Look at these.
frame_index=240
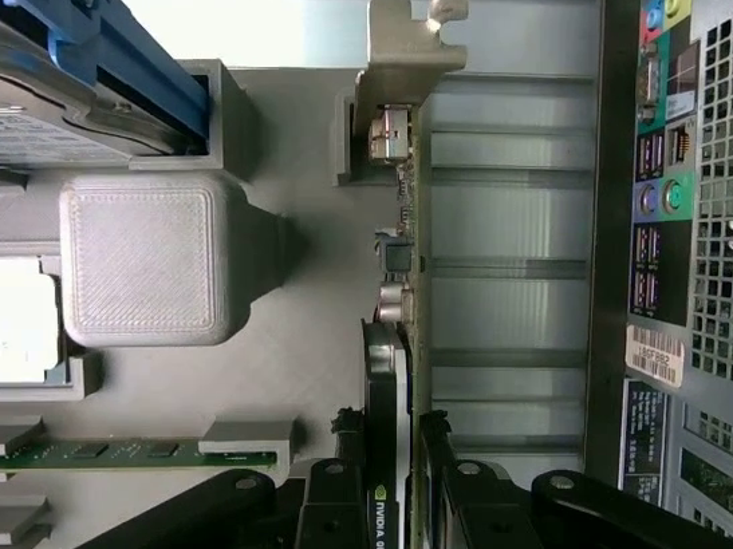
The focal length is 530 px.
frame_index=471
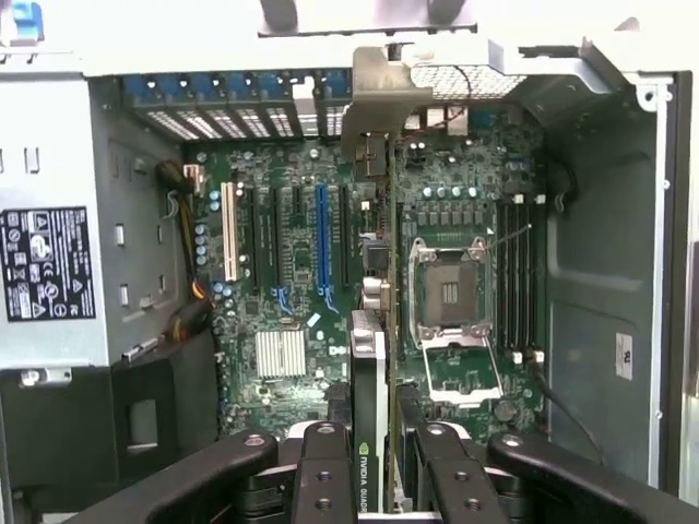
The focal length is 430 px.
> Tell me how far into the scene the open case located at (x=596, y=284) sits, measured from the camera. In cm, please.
About 32.7 centimetres.
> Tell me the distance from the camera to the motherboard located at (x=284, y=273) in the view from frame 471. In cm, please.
Approximately 39.4 centimetres.
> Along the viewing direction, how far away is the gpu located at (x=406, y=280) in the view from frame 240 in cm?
Close to 16.1 centimetres.
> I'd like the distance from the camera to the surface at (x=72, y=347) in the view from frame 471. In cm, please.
It's 24.7 centimetres away.
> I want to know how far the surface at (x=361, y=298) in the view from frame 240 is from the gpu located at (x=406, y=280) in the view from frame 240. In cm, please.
~7.1 centimetres
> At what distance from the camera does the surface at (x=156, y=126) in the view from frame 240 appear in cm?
15.5 centimetres or so.
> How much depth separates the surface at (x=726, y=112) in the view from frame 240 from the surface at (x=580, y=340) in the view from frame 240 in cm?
Roughly 7.4 centimetres farther from the camera.
